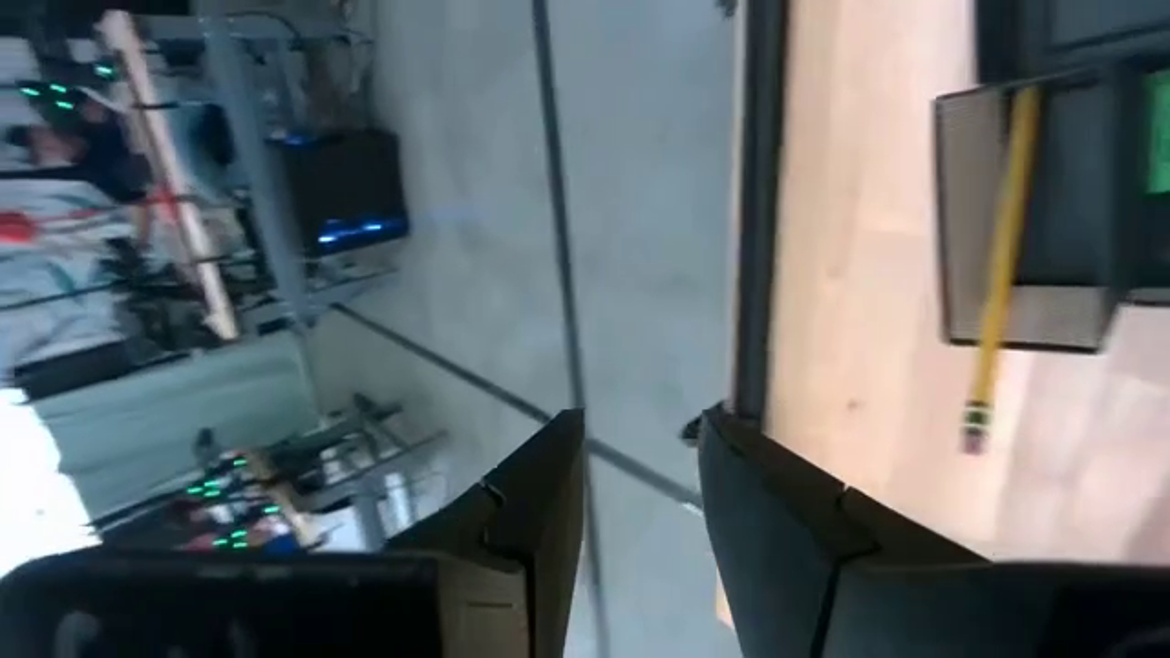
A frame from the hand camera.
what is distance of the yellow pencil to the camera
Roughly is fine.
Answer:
Seen from the camera, the yellow pencil lies at a depth of 241 millimeters.
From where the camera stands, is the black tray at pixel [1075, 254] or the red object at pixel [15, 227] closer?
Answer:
In the depth comparison of the black tray at pixel [1075, 254] and the red object at pixel [15, 227], the closer one is the black tray.
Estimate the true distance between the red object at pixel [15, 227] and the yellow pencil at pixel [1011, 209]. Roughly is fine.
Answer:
A straight line from the red object at pixel [15, 227] to the yellow pencil at pixel [1011, 209] would be 3490 millimeters long.
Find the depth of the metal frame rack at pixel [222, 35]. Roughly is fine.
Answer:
Along the camera's viewing axis, the metal frame rack at pixel [222, 35] is 2142 millimeters out.
